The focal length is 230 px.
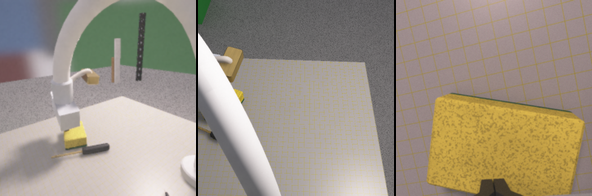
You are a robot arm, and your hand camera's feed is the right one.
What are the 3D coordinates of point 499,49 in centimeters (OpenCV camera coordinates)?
(0.4, -3.8, 18.7)

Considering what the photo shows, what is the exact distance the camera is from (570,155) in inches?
6.12

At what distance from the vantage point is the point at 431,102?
19.7 centimetres

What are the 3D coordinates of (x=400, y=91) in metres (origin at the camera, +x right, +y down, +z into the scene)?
(-0.082, -0.006, 0.199)

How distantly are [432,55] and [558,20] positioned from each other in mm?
103

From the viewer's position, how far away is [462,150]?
0.532 feet

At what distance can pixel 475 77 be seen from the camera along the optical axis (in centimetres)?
19.1

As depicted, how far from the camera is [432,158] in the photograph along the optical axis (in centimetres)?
16.5

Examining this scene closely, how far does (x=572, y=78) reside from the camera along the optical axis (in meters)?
0.18

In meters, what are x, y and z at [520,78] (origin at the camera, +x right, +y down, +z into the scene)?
(0.021, -0.015, 0.188)

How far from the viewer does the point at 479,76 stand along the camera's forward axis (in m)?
0.19

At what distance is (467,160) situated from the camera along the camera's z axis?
0.534 feet

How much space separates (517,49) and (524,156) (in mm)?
82

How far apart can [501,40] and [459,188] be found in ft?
0.38

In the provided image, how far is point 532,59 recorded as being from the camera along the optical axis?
18.5 centimetres
